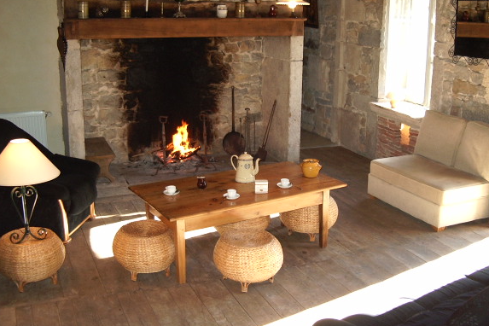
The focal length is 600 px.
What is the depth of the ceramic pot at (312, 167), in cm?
517.1
